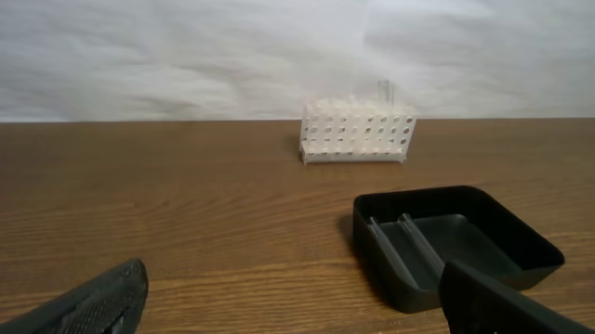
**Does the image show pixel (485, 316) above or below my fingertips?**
In the image, pixel (485, 316) is below the fingertips.

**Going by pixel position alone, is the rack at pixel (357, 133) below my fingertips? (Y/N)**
N.

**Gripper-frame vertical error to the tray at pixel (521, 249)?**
The up/down move of the end effector in its own frame that lines it up with the tray at pixel (521, 249) is 0.155 metres down.

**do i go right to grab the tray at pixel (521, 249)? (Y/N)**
Y.

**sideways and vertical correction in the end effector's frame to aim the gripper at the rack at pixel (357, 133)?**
The gripper should go 0.081 metres right and 0.093 metres down.

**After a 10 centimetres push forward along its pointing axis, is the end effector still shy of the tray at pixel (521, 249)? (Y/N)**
Y.

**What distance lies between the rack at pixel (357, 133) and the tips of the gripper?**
My estimate: 0.412 metres.

